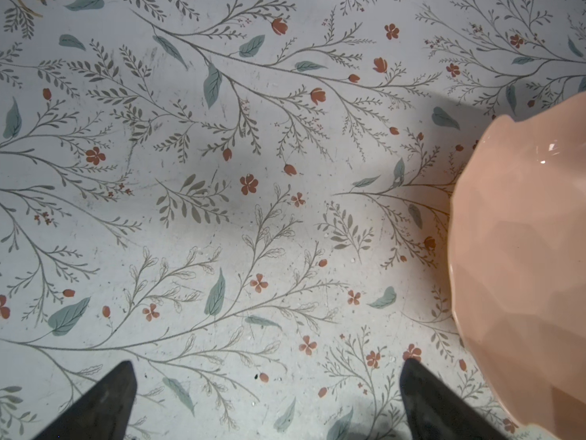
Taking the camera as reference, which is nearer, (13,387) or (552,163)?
(13,387)

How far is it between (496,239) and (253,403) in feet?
0.842

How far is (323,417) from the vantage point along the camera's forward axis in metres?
0.217

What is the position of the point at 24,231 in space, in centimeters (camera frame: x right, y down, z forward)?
(-20.7, 0.9, 18.6)

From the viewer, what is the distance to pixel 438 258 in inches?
10.24

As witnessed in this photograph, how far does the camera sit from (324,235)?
24.0 centimetres

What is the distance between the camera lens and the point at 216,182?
225 mm

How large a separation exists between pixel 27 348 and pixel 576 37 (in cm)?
60.8

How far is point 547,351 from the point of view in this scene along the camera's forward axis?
0.825 feet

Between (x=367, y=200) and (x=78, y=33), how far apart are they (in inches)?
11.41

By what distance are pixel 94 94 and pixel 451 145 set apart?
0.333 meters

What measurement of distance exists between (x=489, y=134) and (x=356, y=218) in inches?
4.27

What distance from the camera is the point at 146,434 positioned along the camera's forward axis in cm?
18.6

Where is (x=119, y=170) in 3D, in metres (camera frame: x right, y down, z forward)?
(-0.144, -0.038, 0.208)

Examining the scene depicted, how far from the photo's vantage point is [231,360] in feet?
0.680

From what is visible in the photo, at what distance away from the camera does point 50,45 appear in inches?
8.23

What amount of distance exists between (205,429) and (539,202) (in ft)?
1.143

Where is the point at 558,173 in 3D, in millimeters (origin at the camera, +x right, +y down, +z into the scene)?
(238, -39, 268)

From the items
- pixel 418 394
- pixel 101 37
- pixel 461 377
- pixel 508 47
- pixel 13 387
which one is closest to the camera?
pixel 418 394

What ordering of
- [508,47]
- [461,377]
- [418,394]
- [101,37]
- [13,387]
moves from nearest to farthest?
1. [418,394]
2. [13,387]
3. [101,37]
4. [461,377]
5. [508,47]

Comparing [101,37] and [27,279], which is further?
[101,37]

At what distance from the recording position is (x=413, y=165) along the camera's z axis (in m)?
0.269

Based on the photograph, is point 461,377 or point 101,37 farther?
point 461,377
